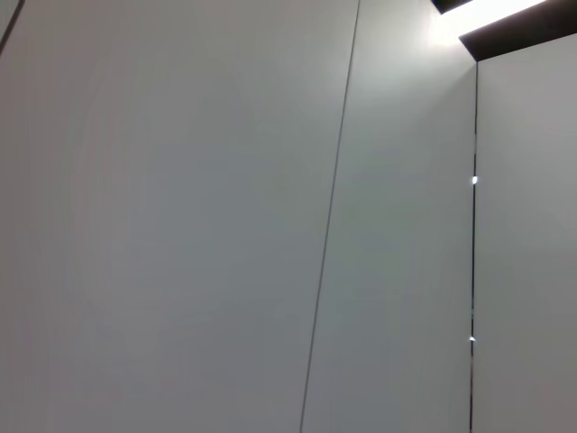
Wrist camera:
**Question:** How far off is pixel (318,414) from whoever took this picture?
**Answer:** Roughly 0.628 m.

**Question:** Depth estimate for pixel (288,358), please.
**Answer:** Roughly 0.600 m.

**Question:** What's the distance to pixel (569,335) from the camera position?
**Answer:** Roughly 0.878 m.

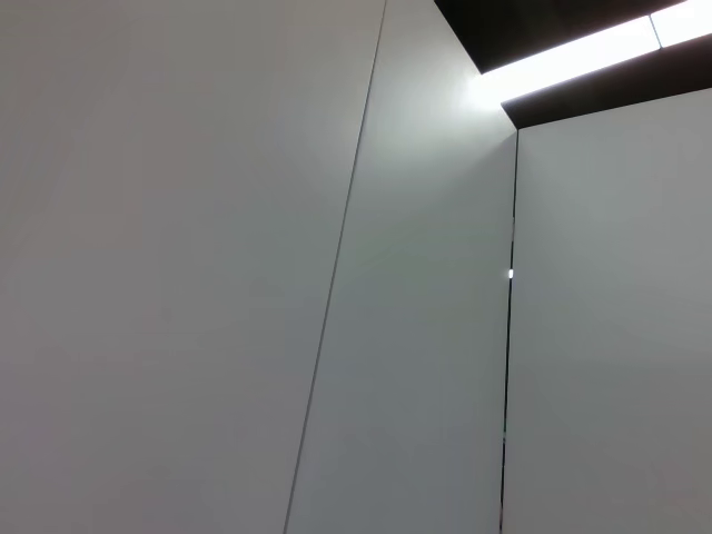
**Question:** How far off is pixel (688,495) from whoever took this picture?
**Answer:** Roughly 0.806 m.

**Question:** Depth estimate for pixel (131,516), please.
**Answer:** Roughly 0.440 m.

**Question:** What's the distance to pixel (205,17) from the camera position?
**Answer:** Roughly 0.543 m.

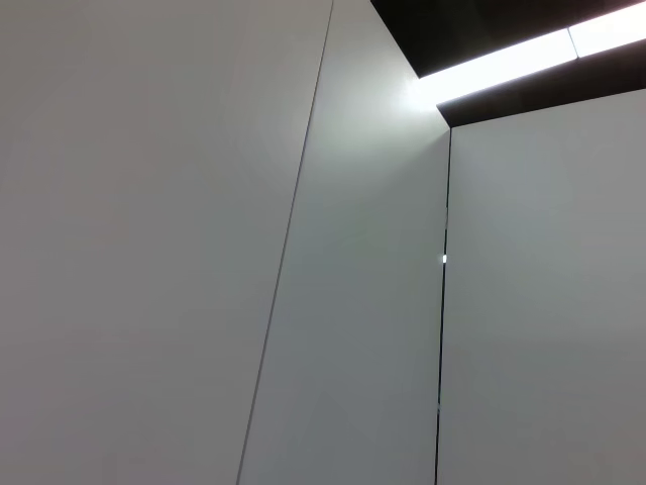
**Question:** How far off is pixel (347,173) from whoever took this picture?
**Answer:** Roughly 0.800 m.

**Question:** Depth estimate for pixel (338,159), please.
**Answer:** Roughly 0.783 m.

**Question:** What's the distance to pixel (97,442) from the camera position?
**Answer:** Roughly 0.429 m.

